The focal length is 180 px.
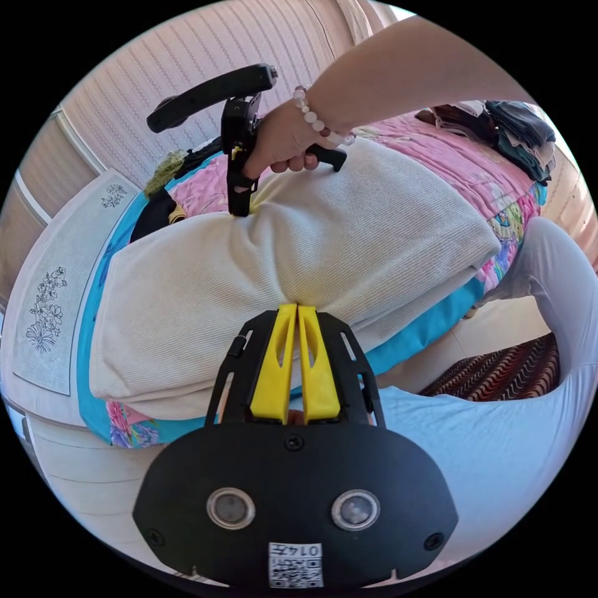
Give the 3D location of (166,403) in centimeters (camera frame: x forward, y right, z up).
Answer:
(14.2, -15.1, -11.0)

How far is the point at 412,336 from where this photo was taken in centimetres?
19.5

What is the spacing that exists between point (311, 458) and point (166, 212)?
580mm

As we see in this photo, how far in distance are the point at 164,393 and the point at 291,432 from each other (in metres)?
0.172

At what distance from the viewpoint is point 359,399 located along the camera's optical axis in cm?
6.3

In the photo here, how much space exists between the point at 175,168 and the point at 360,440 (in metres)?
1.395

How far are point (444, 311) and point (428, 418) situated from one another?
0.144 m

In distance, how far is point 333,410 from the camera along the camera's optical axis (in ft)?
0.199

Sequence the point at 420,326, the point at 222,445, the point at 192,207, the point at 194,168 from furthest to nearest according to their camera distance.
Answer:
the point at 194,168 → the point at 192,207 → the point at 420,326 → the point at 222,445

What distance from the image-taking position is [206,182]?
0.412m

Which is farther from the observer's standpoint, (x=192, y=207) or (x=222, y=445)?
(x=192, y=207)

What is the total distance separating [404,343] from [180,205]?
623 mm

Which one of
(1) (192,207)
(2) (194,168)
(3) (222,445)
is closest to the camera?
(3) (222,445)

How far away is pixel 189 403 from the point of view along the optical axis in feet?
0.465

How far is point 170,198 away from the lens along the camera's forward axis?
0.416 metres

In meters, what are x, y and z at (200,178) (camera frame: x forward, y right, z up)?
(0.447, -0.346, 0.431)

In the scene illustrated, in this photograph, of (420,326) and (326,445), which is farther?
(420,326)

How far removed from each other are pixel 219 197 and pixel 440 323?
1.543 feet

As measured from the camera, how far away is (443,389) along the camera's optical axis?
40.4 cm

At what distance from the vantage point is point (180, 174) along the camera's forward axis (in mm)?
629

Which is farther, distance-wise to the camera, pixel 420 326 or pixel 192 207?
pixel 192 207

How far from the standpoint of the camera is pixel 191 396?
141mm

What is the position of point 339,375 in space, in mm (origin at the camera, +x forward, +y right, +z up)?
(73, 17, -31)
